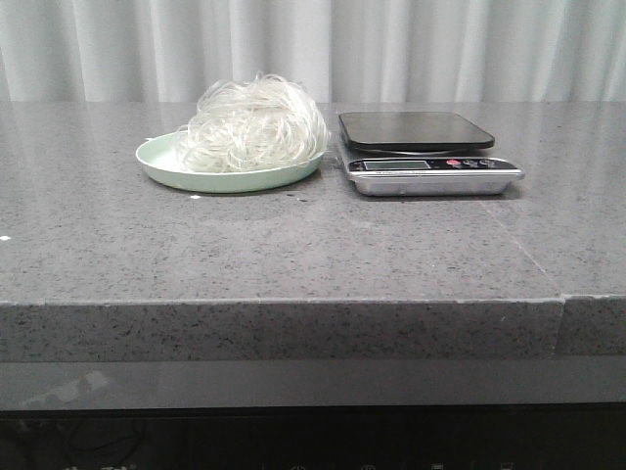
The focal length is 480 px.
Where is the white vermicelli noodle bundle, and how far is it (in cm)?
(263, 121), 41.3 cm
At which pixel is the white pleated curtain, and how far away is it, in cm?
(52, 51), 86.1 cm
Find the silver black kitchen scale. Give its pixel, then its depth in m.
(383, 154), 0.444 m
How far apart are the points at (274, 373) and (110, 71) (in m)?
0.73
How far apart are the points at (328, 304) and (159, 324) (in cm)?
9.3
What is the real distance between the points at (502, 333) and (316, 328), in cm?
10.3
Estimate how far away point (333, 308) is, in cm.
26.1
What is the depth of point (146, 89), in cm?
92.5
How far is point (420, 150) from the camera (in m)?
0.43
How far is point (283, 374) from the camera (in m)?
0.30
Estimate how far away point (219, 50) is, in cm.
88.6
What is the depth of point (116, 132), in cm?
87.6
